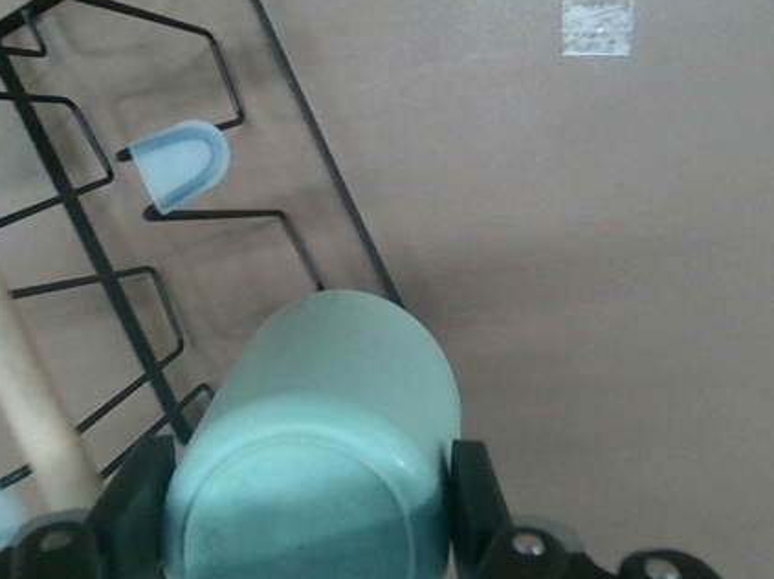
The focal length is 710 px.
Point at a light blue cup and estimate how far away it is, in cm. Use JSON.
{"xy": [309, 532], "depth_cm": 13.1}
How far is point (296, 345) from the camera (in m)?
0.167
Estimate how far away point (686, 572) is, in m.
0.104
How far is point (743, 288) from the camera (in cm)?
31.5
